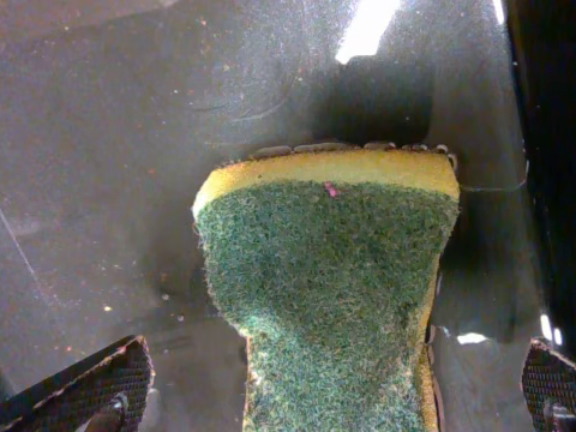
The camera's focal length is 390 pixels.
Does the sponge lie closer than 0.7 inches to the tips of the claw? -> no
